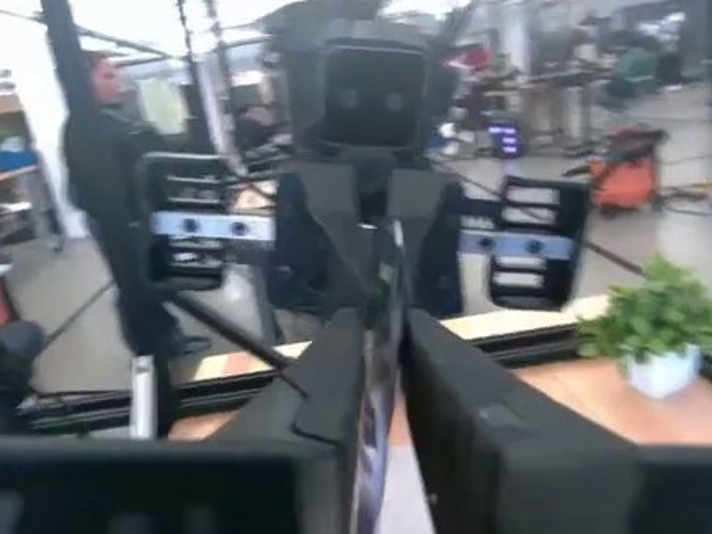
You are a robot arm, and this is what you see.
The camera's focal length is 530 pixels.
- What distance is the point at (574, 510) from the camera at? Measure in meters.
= 0.05
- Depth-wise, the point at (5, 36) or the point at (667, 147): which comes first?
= point at (5, 36)
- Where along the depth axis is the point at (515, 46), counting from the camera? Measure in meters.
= 4.36
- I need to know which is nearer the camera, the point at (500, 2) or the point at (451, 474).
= point at (451, 474)
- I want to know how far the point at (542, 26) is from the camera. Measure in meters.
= 4.34
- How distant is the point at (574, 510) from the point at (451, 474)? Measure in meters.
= 0.03
